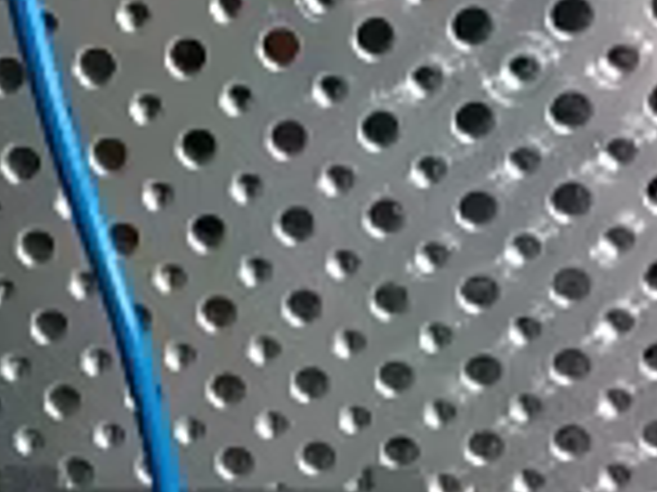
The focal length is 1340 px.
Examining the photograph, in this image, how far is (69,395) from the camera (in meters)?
0.323

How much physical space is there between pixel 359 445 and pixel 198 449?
39mm

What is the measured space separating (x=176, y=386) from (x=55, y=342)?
31 mm

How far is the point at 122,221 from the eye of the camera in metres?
0.306

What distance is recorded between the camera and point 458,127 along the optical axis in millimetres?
303

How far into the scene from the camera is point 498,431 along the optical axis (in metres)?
0.324

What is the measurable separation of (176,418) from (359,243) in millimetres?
62

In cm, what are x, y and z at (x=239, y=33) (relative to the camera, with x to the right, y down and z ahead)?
(-1.9, -4.5, 29.1)

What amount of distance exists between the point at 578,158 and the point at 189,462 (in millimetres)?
116

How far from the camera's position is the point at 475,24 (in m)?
0.297

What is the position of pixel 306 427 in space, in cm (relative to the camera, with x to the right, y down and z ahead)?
(-0.5, 4.4, 32.3)

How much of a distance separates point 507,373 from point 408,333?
25mm

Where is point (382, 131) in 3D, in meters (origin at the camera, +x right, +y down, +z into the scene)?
(0.012, -0.025, 0.303)

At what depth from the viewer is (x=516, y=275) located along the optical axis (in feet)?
1.019

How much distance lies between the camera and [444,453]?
0.325 metres

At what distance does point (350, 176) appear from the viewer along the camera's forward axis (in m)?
0.305

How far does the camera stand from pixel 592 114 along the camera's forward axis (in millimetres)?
298

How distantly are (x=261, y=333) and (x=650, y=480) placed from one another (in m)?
0.100
